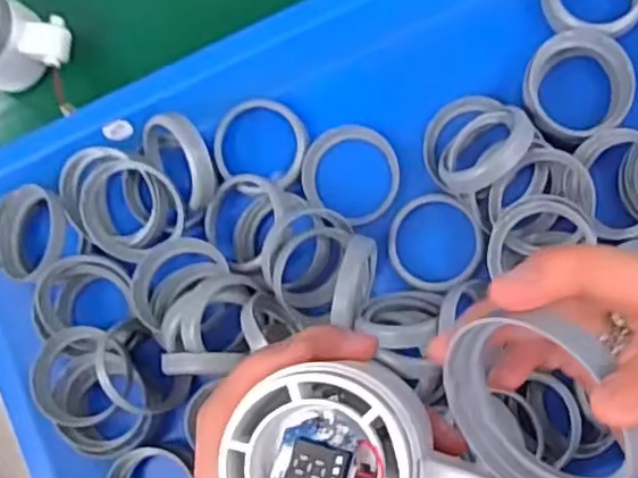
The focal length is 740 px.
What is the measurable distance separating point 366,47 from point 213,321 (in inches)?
7.71

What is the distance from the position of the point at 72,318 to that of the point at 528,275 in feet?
1.314

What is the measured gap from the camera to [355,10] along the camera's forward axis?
48.2 cm

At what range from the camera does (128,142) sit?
490mm

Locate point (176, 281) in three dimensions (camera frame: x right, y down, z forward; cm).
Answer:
(-8.3, 2.9, 46.8)

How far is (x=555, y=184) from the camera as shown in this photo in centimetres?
43.1

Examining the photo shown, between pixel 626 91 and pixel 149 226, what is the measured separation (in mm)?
297

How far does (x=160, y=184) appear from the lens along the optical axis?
1.564 feet

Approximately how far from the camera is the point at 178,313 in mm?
438

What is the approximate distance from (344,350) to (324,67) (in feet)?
0.952

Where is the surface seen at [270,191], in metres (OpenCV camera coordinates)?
(-0.025, -0.025, 0.454)

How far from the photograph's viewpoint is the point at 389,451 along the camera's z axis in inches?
7.74

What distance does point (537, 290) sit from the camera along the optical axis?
0.567 ft

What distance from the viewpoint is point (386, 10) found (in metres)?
0.482

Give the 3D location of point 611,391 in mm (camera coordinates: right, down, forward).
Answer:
(63, 33, 150)

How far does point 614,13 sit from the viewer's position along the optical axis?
1.468 ft
